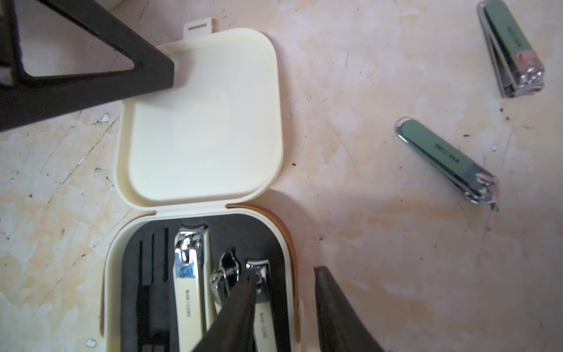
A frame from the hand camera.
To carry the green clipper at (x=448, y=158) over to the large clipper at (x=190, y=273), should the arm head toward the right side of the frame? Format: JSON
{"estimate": "no"}

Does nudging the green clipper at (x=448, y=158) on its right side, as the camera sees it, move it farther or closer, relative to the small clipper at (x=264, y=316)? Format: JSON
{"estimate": "closer"}

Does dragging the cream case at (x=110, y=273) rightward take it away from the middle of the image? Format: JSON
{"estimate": "no"}

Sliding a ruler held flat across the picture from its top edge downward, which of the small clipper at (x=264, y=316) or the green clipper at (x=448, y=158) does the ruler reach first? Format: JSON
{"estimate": "the green clipper"}

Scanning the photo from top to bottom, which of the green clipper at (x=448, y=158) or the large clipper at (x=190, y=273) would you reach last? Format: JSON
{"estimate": "the large clipper"}

